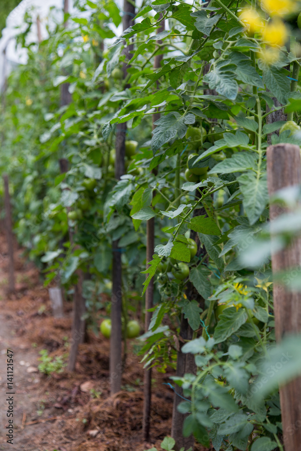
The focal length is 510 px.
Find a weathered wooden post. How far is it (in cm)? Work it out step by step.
Pixel: (9, 236)
Opposite edges: (6, 173), (12, 292)
Size in pixels = √((12 − 6)² + (292 − 173)²) = 119 px
Physical size ≈ 87.4 cm
Depth = focal length × physical size / size in pixels = 510 × 87.4 / 119 = 374.6 cm
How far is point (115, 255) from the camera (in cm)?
217.7
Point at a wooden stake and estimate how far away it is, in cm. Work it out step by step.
Pixel: (151, 281)
Opposite edges: (145, 439), (161, 13)
Size in pixels = √((161 − 145)² + (439 − 13)²) = 426 px
Physical size ≈ 154.7 cm
Depth = focal length × physical size / size in pixels = 510 × 154.7 / 426 = 185.2 cm
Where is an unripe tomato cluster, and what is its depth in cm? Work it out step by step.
Pixel: (195, 145)
Opposite edges: (192, 182), (202, 126)
Size in pixels = √((202 − 192)² + (182 − 126)²) = 57 px
Physical size ≈ 17.4 cm
Depth = focal length × physical size / size in pixels = 510 × 17.4 / 57 = 155.7 cm
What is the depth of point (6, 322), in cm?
321.0
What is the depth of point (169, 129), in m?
1.359
